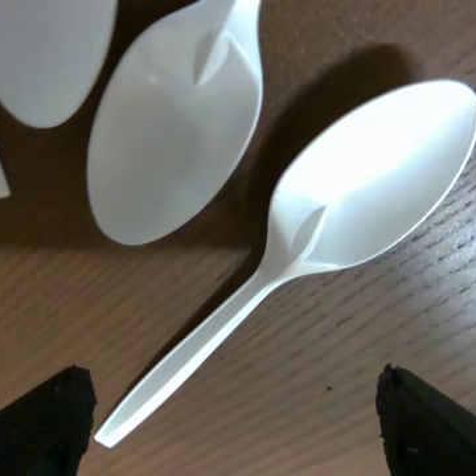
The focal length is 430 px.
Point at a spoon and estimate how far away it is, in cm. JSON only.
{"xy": [369, 177], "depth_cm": 11.2}
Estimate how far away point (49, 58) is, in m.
0.103
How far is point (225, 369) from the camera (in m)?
0.150
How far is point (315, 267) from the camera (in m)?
0.124
